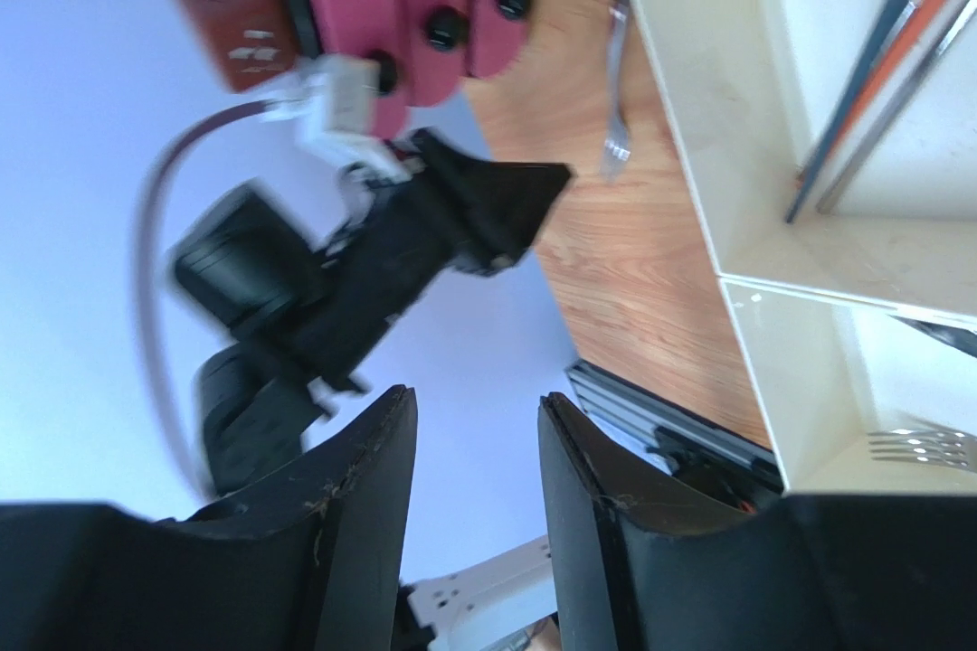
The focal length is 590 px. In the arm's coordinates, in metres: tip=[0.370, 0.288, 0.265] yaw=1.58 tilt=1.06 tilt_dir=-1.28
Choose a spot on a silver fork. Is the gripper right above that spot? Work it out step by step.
Silver fork: at (959, 450)
Going straight down, the gripper lands: right of the picture
Offset right in the picture ~ 0.112 m, after correcting for the viewing angle (in raw pixels, the point is left of the landing spot)
Offset up in the picture ~ -0.186 m
Picture right, in the arm's axes = (cos(yaw), sin(yaw)) = (cos(1.58), sin(1.58)) = (-0.009, 1.000)
Picture up, in the arm's axes = (-sin(yaw), cos(yaw)) = (-1.000, -0.009)
Move = offset right * picture right + offset up * picture up = 0.112 * (-0.009, 1.000) + (-0.186) * (-1.000, -0.009) = (0.185, 0.114) m
Target = tip + move = (0.370, 0.288) + (0.185, 0.114) = (0.555, 0.402) m
Distance to move = sqrt(0.185**2 + 0.114**2) = 0.217 m
Lined up (within 0.02 m)? 0.217 >= 0.02, so no
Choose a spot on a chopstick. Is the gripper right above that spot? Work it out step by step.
Chopstick: at (878, 28)
Going straight down, the gripper lands: right of the picture
Offset right in the picture ~ -0.061 m
Offset up in the picture ~ -0.028 m
Picture right, in the arm's axes = (cos(yaw), sin(yaw)) = (cos(1.58), sin(1.58)) = (-0.009, 1.000)
Picture up, in the arm's axes = (-sin(yaw), cos(yaw)) = (-1.000, -0.009)
Move = offset right * picture right + offset up * picture up = -0.061 * (-0.009, 1.000) + (-0.028) * (-1.000, -0.009) = (0.029, -0.061) m
Target = tip + move = (0.370, 0.288) + (0.029, -0.061) = (0.399, 0.227) m
Distance to move = sqrt(0.029**2 + (-0.061)**2) = 0.068 m
Lined up (within 0.02 m)? 0.068 >= 0.02, so no
